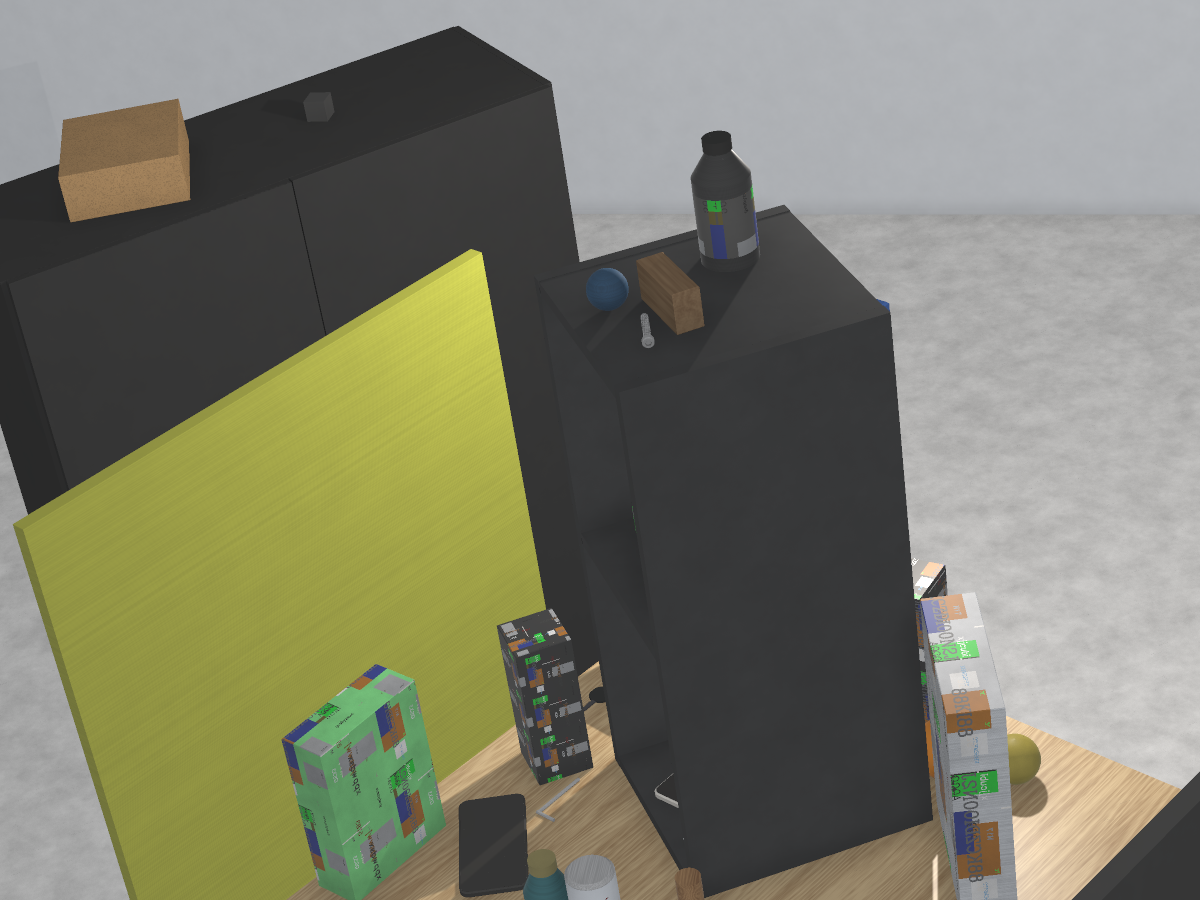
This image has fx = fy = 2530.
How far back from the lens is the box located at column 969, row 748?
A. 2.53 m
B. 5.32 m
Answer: A. 2.53 m
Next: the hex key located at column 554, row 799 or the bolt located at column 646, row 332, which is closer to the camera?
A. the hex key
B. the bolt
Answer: B. the bolt
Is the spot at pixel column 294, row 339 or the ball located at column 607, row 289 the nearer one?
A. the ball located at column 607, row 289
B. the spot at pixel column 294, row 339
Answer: A. the ball located at column 607, row 289
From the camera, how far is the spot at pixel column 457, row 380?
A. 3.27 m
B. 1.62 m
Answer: A. 3.27 m
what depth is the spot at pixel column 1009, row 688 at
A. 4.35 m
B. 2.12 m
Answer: A. 4.35 m
